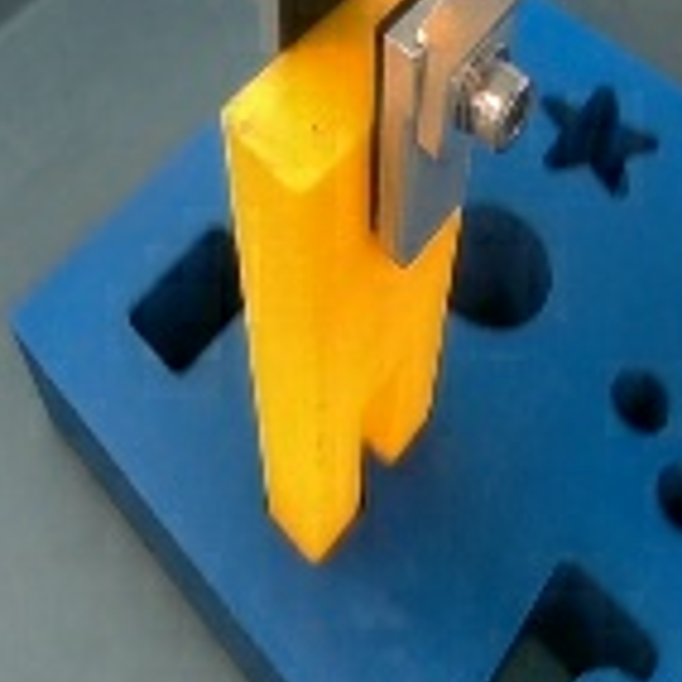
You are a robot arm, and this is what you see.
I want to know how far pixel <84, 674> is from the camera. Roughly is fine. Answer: Around 25 centimeters.
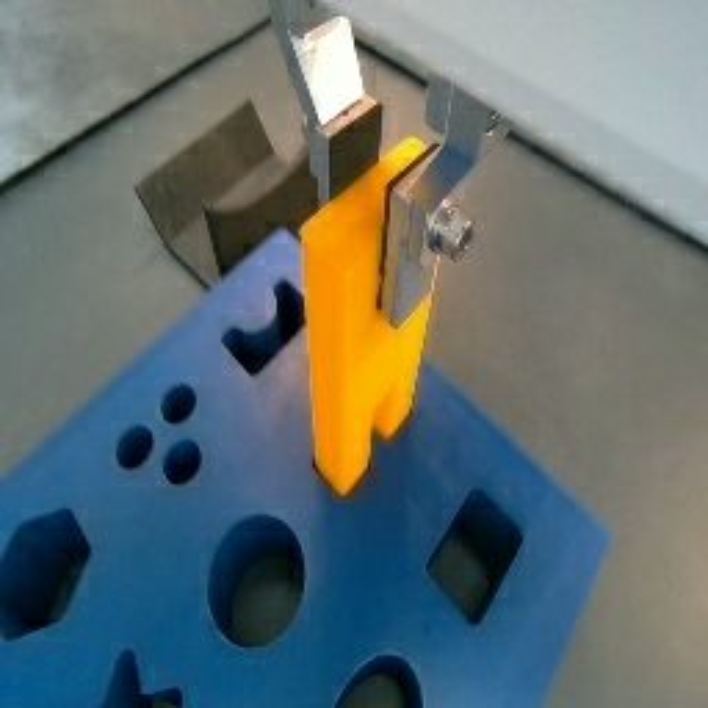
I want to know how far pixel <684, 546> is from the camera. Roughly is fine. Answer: Around 25 centimeters.
